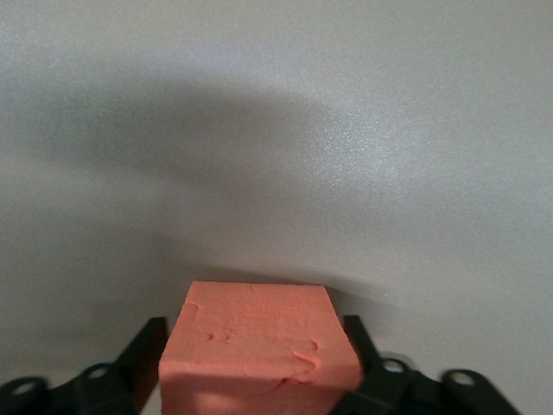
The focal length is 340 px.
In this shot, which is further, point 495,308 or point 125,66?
point 495,308

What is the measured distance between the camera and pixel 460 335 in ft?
0.549

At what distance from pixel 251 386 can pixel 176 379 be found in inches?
0.93

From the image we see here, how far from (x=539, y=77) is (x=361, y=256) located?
0.109 meters

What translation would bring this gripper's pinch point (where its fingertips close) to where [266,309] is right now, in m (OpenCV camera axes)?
(0.006, -0.018, -0.026)

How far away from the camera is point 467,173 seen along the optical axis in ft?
0.493

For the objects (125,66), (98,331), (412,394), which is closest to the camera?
(412,394)

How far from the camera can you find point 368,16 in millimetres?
135

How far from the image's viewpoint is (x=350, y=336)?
0.453 ft

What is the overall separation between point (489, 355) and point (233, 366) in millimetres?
142

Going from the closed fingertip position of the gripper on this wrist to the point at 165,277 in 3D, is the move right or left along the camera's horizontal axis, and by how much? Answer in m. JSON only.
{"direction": "left", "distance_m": 0.041}

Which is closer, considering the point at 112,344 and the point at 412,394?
the point at 412,394

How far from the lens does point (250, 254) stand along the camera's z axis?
0.153 meters

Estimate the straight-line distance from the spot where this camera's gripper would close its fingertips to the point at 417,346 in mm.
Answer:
81

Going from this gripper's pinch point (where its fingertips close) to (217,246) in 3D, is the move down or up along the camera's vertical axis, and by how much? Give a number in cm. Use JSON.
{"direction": "up", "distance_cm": 4.3}

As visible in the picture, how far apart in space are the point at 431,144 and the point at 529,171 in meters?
0.049

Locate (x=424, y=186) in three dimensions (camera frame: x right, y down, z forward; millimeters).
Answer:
(66, -10, 150)

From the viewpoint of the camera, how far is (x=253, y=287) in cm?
15.3

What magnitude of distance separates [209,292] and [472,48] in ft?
0.502

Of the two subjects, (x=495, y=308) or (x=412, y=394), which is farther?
(x=495, y=308)

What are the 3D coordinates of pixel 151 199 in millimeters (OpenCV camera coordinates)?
(-55, -4, 145)

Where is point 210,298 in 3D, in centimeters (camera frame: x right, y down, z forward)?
(-2.9, 3.8, 14.2)

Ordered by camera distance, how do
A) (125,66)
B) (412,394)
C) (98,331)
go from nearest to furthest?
(412,394) < (125,66) < (98,331)

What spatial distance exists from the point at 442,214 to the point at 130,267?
0.476 ft

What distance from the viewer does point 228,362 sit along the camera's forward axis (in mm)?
105

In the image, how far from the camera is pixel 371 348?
0.409 feet

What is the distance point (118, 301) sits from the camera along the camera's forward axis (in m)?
0.154
